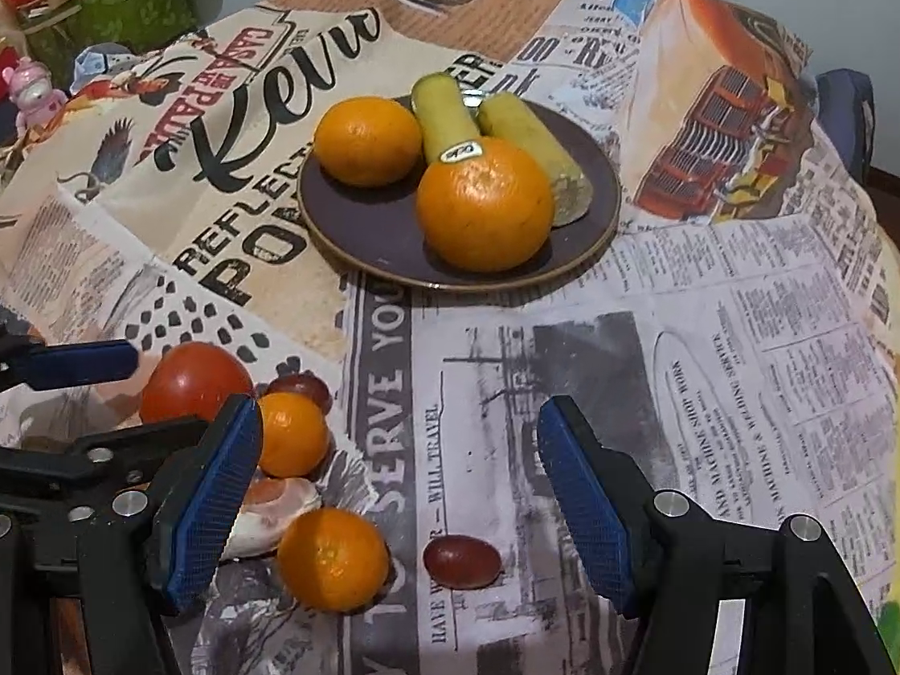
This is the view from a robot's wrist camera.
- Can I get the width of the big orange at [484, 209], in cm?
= 6.4
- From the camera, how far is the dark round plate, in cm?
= 27.6
